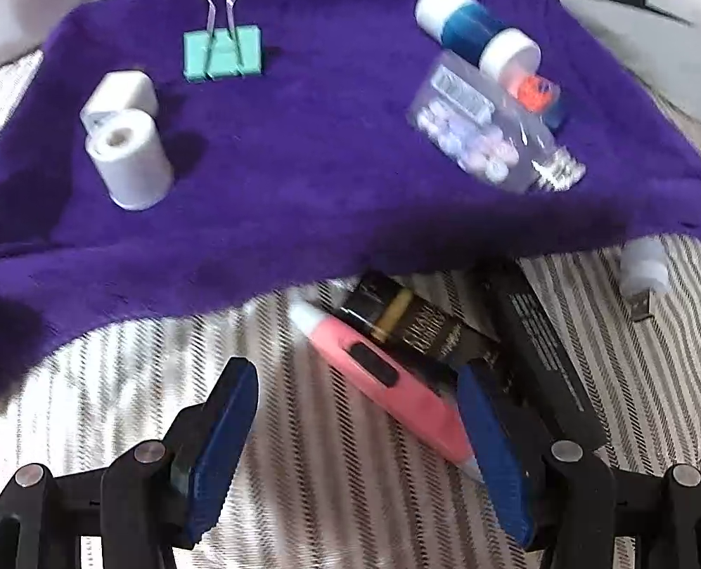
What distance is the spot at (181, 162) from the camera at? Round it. ~7 in
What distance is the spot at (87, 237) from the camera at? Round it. ~6 in
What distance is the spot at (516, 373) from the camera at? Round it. ~5 in
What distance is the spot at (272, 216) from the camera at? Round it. ~7 in
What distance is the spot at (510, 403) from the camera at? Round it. ~4 in
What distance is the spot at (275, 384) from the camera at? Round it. ~6 in
